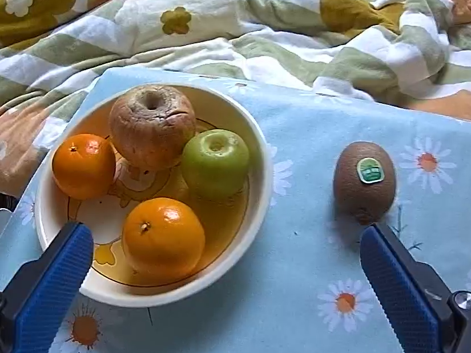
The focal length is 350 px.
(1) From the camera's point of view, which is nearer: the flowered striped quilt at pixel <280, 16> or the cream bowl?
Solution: The cream bowl.
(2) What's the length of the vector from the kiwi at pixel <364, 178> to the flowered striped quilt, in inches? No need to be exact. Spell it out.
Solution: Twenty inches.
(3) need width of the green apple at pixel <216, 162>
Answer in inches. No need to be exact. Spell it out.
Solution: Two inches.
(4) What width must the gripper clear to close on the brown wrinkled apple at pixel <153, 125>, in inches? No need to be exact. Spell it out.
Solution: Three inches.
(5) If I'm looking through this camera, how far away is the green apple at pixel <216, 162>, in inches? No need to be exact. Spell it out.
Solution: Ten inches.
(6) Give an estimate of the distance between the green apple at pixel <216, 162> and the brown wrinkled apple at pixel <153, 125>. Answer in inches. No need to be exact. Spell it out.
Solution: Two inches.
